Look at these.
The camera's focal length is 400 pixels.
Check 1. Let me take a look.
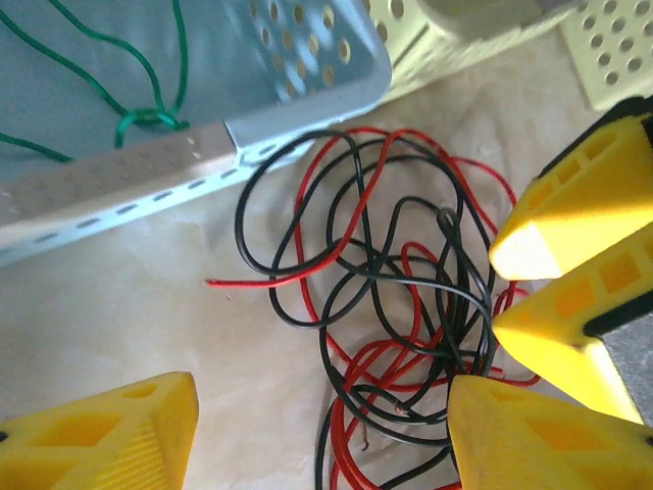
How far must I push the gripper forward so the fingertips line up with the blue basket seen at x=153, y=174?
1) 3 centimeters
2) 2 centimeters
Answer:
1
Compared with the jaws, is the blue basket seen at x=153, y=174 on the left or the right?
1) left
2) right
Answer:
1
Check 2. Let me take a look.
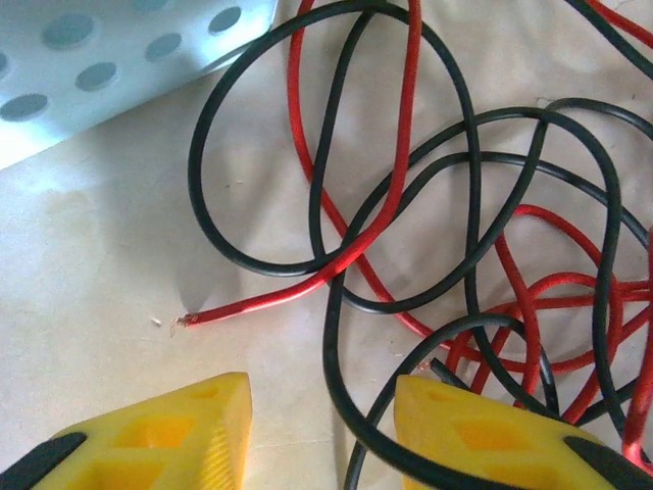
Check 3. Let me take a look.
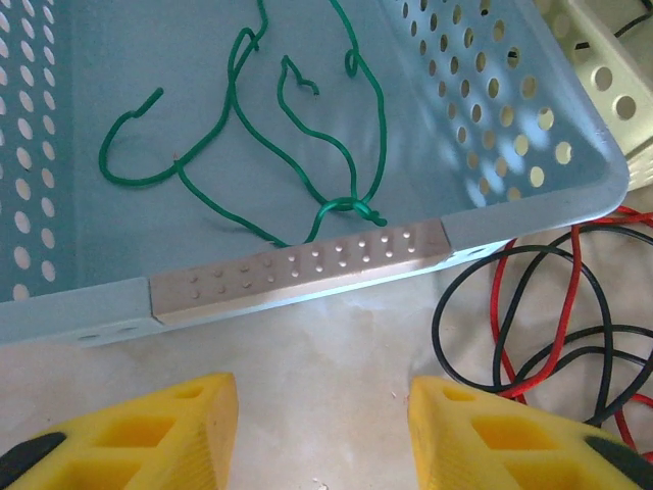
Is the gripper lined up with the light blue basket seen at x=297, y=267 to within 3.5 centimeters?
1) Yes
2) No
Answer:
1
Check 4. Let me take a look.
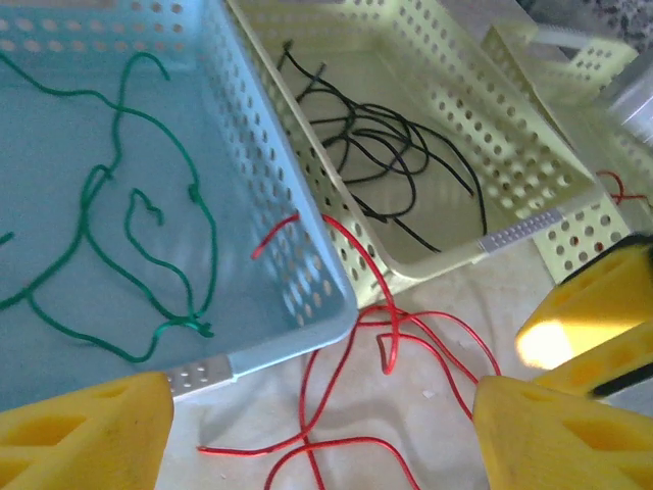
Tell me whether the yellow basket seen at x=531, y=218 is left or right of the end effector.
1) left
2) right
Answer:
2
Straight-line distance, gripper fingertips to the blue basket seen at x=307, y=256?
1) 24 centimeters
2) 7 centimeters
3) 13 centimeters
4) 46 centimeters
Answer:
3
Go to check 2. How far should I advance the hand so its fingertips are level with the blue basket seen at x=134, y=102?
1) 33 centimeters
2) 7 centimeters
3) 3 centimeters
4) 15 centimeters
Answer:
3
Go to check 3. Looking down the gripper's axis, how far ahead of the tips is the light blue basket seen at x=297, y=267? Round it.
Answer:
2 centimeters
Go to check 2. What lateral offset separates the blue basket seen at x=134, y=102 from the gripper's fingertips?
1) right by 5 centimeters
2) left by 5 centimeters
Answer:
2
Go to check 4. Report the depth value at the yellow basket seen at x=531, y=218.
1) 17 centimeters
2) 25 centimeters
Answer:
2
